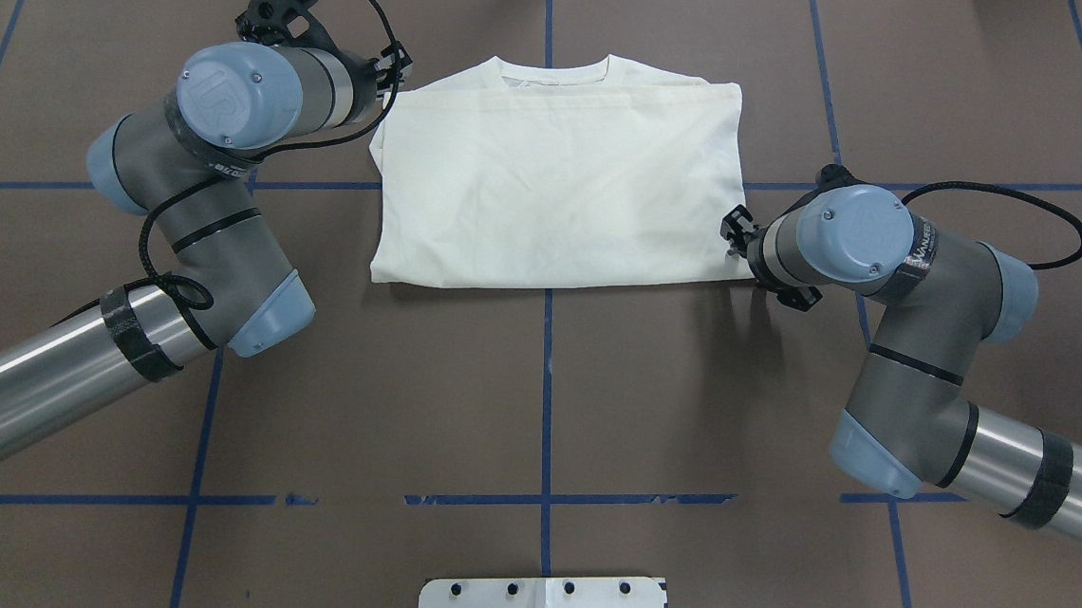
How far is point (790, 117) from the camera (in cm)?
94.2
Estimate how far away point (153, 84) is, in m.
0.947
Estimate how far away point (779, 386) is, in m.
0.808
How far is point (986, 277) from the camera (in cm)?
52.6
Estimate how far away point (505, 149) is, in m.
0.913
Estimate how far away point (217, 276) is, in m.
0.539
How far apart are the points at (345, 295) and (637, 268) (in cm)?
37.2
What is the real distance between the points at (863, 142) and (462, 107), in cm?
56.5
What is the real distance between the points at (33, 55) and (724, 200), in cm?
101.5
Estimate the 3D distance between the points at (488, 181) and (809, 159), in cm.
44.5
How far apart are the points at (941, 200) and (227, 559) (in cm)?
98.7
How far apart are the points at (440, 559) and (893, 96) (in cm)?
86.4
